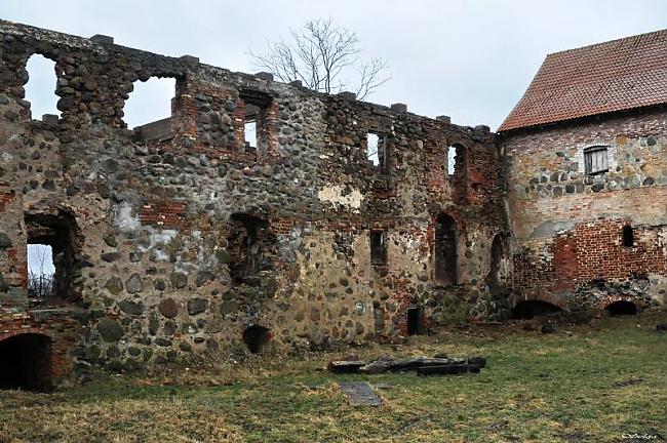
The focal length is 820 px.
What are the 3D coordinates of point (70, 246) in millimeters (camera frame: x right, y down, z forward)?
(-4349, 415, 13523)

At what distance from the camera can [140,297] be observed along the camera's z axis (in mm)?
13984

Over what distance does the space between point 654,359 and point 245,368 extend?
24.2 feet

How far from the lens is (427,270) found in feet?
65.3

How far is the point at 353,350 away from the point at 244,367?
120 inches

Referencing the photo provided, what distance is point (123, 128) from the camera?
46.4ft

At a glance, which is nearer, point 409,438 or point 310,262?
point 409,438

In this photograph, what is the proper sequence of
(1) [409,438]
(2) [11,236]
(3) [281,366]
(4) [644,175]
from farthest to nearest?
(4) [644,175], (3) [281,366], (2) [11,236], (1) [409,438]

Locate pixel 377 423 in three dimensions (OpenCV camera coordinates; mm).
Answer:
(510, 2358, 9570)

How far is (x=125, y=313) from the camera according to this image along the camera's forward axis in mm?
13750

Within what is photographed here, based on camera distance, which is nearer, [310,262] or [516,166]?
[310,262]

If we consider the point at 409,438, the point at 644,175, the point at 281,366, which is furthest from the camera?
the point at 644,175

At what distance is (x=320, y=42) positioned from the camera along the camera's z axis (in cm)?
3494

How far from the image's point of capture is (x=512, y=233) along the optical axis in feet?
74.9

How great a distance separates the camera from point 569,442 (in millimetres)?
8484

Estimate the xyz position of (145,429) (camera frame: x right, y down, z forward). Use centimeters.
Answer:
(-211, 233, 918)

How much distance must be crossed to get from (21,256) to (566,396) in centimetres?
835

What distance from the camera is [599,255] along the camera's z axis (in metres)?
21.3

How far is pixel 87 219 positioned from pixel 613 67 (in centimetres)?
1563

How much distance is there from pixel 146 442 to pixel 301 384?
4.26 metres

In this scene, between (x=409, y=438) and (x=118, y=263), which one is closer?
(x=409, y=438)

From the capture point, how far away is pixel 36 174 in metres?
13.0

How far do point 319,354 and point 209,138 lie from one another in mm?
4802
